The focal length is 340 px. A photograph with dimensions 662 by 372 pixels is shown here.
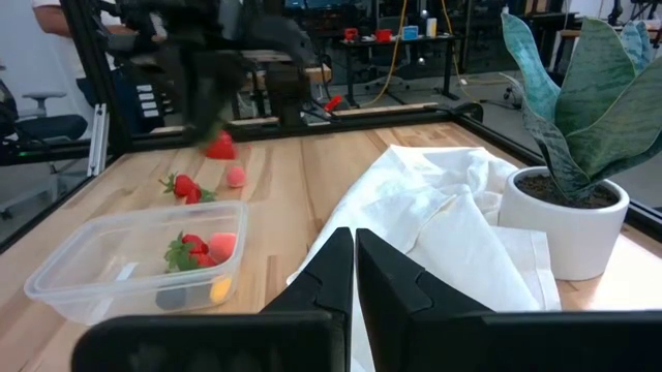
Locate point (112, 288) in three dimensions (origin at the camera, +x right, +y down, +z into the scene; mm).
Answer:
(-171, 82, 263)

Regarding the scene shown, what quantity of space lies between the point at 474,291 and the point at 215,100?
0.277m

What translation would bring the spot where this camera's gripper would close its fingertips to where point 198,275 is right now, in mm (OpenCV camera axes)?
(-116, 54, 161)

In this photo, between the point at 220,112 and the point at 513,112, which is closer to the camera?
the point at 220,112

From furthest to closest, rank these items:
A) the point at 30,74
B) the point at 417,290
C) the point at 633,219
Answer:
the point at 30,74 → the point at 633,219 → the point at 417,290

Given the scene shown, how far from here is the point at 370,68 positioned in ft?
14.221

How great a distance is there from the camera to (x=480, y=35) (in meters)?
4.293

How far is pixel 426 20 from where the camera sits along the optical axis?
11.937 feet

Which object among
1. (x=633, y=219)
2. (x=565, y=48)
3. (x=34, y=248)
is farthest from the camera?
(x=565, y=48)

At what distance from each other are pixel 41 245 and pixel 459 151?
23.96 inches

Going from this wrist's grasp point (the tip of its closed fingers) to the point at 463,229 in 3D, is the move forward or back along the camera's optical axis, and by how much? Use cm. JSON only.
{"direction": "forward", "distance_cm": 19.9}

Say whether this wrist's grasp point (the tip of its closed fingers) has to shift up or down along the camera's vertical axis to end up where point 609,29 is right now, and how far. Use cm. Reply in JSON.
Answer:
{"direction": "up", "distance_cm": 11.2}

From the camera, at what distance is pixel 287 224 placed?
42.6 cm

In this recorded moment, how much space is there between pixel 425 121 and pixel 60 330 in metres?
0.726

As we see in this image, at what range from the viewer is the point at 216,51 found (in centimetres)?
29.6

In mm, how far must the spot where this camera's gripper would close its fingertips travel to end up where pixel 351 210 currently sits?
317

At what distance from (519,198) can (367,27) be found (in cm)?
417.0

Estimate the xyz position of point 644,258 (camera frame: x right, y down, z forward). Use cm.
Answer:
(31.0, 7.3, 32.8)

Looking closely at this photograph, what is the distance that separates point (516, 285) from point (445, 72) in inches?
183.08

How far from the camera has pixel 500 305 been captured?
0.252 m

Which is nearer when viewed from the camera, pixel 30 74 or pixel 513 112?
pixel 30 74

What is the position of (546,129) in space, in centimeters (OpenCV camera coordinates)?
(17.9, -4.5, 27.5)

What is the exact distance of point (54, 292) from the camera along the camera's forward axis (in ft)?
0.855

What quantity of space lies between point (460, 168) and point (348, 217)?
0.613ft

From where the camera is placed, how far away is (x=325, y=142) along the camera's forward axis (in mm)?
701

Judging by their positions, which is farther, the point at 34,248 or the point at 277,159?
the point at 277,159

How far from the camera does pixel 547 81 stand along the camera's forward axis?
30.5 centimetres
